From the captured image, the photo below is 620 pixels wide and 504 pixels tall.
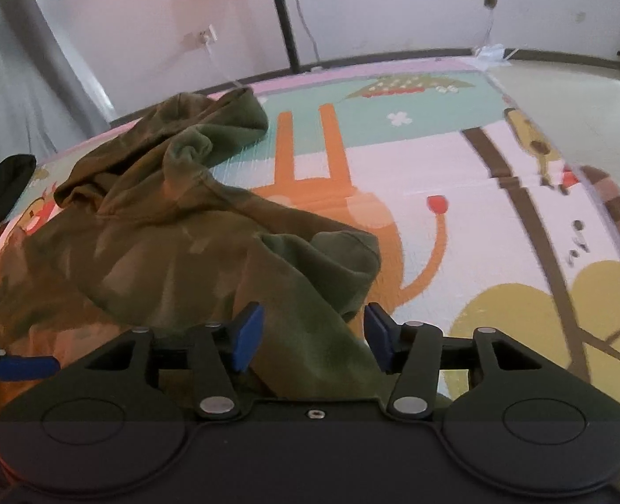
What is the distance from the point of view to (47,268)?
0.981 ft

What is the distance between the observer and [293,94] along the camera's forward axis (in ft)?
1.540

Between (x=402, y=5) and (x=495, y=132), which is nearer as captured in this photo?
(x=495, y=132)

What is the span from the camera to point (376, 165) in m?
0.334

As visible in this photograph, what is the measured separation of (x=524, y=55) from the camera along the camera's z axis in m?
1.176

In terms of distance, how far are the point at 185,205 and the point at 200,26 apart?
1.175 meters

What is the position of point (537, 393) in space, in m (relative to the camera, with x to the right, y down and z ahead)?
(0.045, 0.029, 0.049)

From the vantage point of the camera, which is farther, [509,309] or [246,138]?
[246,138]

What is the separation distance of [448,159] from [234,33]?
1.188m

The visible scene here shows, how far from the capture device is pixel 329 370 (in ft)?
0.615

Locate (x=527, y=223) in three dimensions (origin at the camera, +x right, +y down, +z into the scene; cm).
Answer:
(20.4, -2.4, 26.0)

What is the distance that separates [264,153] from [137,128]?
0.778 feet

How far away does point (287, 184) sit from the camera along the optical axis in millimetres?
336

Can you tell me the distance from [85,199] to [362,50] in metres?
1.296

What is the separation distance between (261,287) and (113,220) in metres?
0.241

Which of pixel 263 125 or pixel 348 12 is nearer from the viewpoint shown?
pixel 263 125

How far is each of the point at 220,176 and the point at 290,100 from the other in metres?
0.183

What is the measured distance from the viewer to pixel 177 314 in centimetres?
25.8

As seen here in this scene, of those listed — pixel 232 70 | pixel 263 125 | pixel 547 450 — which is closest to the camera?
pixel 547 450

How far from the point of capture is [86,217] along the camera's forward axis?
1.101 feet

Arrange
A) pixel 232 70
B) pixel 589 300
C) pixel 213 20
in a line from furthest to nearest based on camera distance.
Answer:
1. pixel 232 70
2. pixel 213 20
3. pixel 589 300

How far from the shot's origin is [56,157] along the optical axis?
531 mm

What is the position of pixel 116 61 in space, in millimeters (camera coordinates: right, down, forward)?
(-867, -821, 1084)
